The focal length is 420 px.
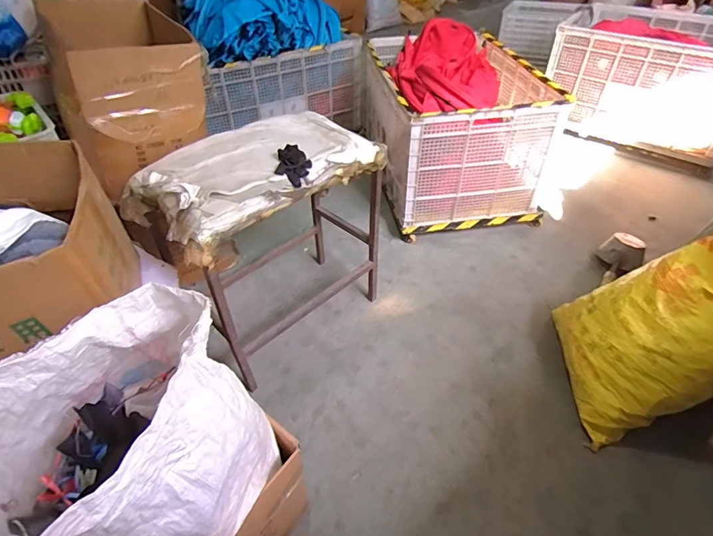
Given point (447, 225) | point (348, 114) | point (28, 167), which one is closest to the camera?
point (28, 167)

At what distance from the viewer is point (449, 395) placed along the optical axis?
1.43 m

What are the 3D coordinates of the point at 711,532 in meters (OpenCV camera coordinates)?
(0.937, 0.699, 1.118)

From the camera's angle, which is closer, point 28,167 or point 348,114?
point 28,167

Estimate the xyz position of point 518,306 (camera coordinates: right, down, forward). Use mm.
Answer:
(663, 158, 1732)

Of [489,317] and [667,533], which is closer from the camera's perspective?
[667,533]

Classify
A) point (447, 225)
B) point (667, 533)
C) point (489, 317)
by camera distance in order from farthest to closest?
1. point (447, 225)
2. point (489, 317)
3. point (667, 533)

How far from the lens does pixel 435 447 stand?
130.7 centimetres

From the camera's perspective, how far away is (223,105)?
2.24m

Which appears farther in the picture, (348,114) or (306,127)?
(348,114)

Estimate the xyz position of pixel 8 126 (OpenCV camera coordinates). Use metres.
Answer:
(-0.986, -0.400, 1.172)

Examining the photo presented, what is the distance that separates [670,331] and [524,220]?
992mm

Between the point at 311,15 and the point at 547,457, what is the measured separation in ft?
7.82

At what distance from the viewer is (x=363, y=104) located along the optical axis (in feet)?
8.78

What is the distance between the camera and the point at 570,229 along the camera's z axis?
2124 millimetres

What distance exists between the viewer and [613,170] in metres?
2.48

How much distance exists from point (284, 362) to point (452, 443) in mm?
641

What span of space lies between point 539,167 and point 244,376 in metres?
1.53

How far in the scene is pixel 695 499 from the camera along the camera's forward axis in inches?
47.38

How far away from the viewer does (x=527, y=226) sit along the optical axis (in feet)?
6.99

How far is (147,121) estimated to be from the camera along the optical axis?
1248 mm

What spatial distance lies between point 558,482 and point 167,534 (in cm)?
108.5

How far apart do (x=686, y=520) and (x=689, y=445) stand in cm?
26.5
